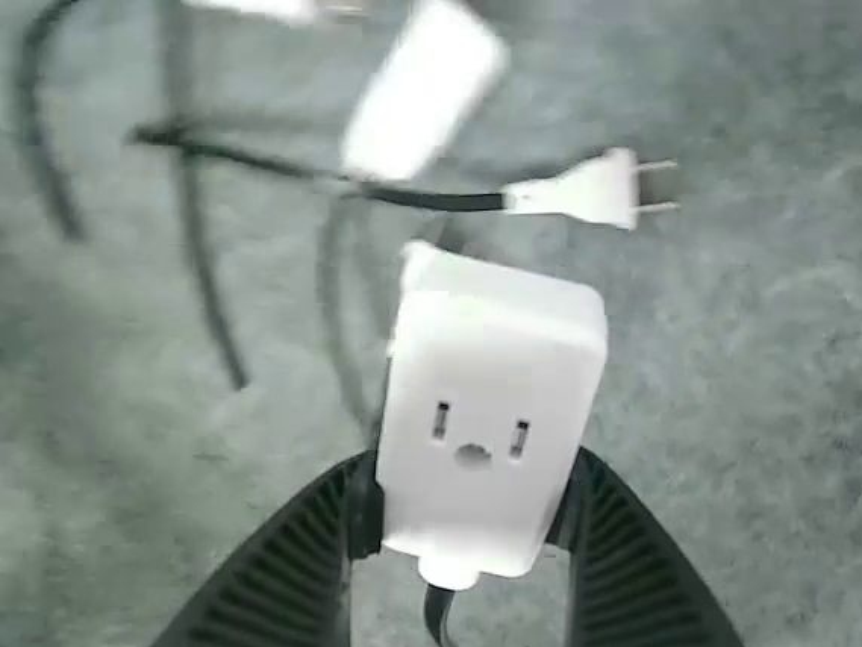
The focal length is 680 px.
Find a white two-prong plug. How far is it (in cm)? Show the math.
Pixel: (590, 190)
Edges: (586, 222), (594, 156)
Apparent span = sqrt((594 - 586)^2 + (222 - 156)^2) = 66 px
Actual span: about 2.0 cm
Depth = focal length * actual span / apparent span = 680 * 2.0 / 66 = 20.6 cm
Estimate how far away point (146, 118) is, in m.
0.223
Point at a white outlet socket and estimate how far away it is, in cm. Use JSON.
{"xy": [484, 425], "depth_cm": 11.2}
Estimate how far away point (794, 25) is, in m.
0.207
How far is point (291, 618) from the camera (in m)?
0.088
